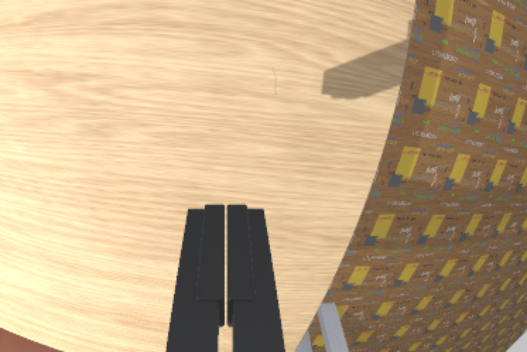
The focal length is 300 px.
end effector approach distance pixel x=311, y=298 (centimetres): 7.2
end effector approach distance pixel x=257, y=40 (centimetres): 8.2
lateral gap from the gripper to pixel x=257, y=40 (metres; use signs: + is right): 0.017
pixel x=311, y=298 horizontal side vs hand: right
